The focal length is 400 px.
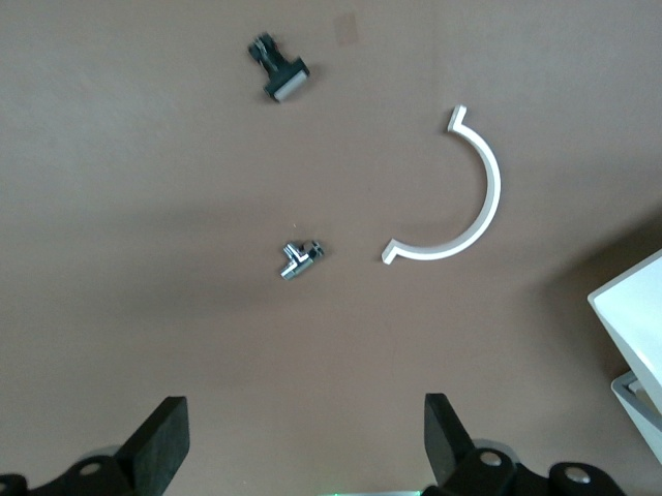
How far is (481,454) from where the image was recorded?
10.8cm

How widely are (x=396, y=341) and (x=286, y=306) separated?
0.507ft

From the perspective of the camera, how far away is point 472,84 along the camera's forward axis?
0.442m

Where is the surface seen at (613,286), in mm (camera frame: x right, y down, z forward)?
(294, 36, 417)

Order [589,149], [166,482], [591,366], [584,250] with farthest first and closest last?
[591,366]
[584,250]
[589,149]
[166,482]

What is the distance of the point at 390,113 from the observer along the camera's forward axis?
452 millimetres

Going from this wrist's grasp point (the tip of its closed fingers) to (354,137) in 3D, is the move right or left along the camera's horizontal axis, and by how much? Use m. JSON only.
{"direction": "right", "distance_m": 0.033}

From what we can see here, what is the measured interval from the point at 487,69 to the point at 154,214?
42.2 centimetres

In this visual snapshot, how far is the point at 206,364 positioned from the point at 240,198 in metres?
0.237

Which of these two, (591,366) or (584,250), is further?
(591,366)

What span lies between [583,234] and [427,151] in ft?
0.726

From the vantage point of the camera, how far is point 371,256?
1.645 feet

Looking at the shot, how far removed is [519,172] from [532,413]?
34.3 cm

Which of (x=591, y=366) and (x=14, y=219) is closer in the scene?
(x=14, y=219)

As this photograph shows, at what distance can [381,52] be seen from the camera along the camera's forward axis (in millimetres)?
434

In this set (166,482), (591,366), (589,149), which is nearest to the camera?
(166,482)

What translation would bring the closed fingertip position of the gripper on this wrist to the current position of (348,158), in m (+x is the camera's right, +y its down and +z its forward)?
(0.026, -0.172, 0.303)

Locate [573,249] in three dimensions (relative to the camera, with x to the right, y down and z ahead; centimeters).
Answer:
(29.7, -0.4, 49.5)

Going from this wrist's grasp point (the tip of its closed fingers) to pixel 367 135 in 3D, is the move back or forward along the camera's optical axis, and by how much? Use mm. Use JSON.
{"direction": "forward", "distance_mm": 295}

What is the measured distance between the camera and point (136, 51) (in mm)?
438

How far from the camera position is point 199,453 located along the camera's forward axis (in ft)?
1.949

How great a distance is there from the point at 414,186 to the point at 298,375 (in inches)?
11.71

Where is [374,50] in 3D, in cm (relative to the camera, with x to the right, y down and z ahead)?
(4.4, -22.0, 43.4)

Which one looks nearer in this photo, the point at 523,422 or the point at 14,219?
the point at 14,219

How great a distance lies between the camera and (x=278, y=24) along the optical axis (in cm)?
42.8

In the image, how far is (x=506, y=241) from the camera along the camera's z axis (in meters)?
0.493

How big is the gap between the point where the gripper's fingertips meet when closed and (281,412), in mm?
444
